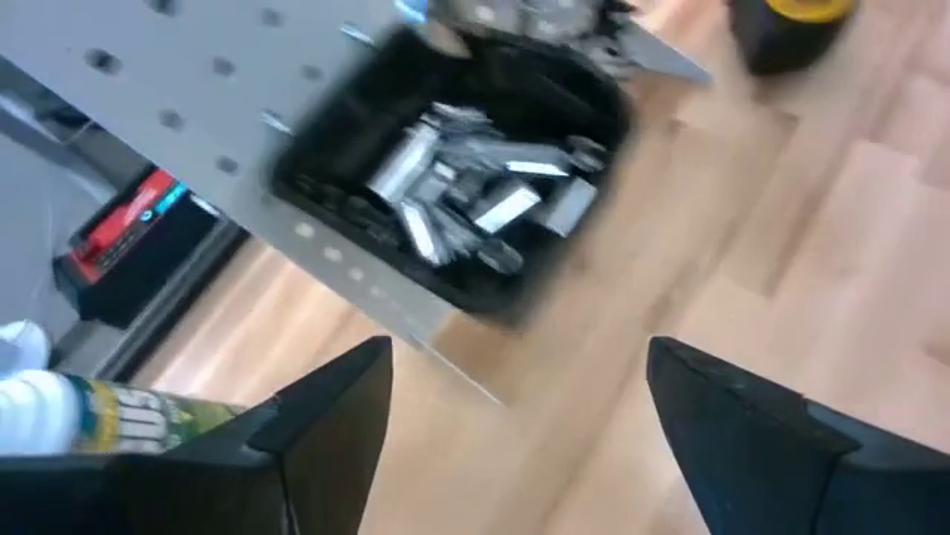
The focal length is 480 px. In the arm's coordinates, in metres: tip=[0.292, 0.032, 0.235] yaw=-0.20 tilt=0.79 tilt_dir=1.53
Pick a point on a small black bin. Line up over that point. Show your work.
Small black bin: at (453, 179)
Where the gripper would land: (556, 446)
Error right in the image ≈ -0.030 m
Error up in the image ≈ 0.087 m
Image right, in the arm's axes = (cos(yaw), sin(yaw)) = (cos(-0.20), sin(-0.20)) = (0.980, -0.199)
Image up, in the arm's axes = (-sin(yaw), cos(yaw)) = (0.199, 0.980)
Move = error right × image right + error up × image up = -0.030 × (0.980, -0.199) + 0.087 × (0.199, 0.980) = (-0.012, 0.091) m
New position = tip + move = (0.292, 0.032) + (-0.012, 0.091) = (0.280, 0.123) m
Distance to move = √((-0.012)² + 0.091²) = 0.092 m
Lined up before the move (within 0.02 m)? 0.092 ≥ 0.02, so no
